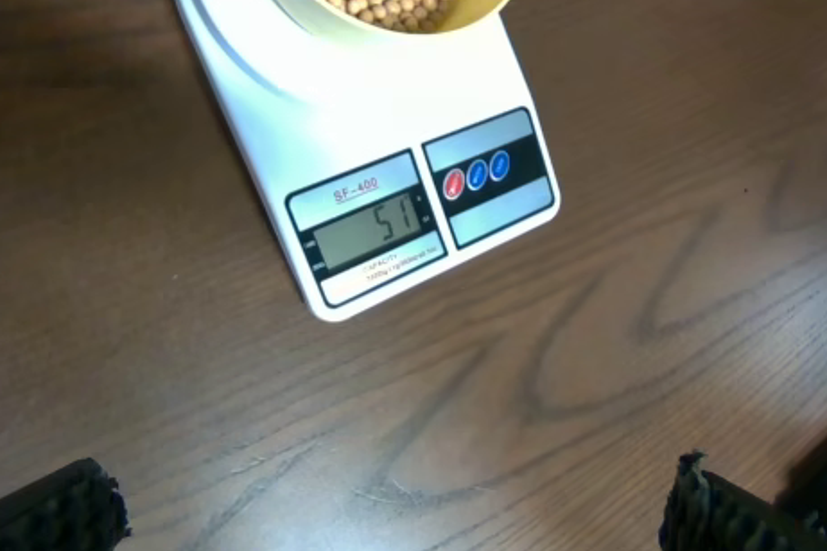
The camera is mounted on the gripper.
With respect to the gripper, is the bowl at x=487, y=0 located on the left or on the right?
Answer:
That's right.
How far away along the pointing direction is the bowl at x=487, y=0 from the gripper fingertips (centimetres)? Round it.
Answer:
About 20 cm along the axis.
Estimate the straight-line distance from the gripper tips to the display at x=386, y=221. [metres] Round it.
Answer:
I estimate 0.19 m.
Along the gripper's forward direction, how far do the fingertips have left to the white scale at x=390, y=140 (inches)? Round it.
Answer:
8 in in the pointing direction.
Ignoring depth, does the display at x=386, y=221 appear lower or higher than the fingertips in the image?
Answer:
In the image, the display at x=386, y=221 appears higher than the fingertips.
